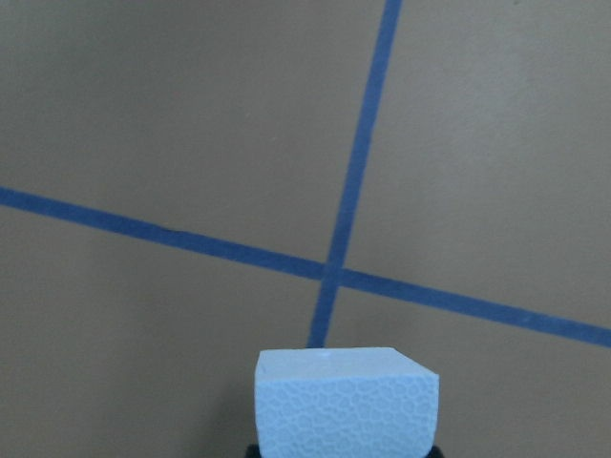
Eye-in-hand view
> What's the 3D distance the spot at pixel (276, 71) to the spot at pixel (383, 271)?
5.2 in
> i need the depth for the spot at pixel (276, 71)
10.2 in
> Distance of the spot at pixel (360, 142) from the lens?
9.9 in
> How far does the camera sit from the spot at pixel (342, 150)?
9.9 in
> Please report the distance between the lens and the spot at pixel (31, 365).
9.1 in
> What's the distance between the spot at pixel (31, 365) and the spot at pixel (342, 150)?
8.0 in
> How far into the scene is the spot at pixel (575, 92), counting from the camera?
10.2 in
